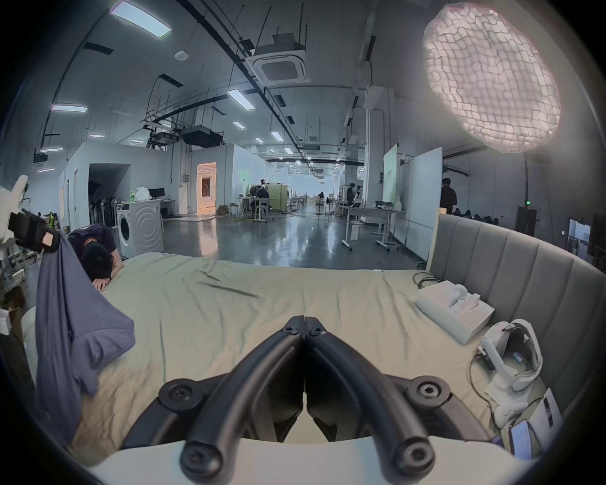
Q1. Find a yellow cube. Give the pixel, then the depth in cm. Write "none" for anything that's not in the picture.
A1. none

Q2. What's the distance from my viewpoint to the spot at column 295, row 189? Measure in cm. Leave out the unit.
A2. 710

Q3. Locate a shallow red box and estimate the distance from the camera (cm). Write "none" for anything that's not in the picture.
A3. none

Q4. Where in the image do you see a white box, and how far from the camera (in cm)? Write "none" for anything that's not in the picture.
A4. column 455, row 308, 43 cm

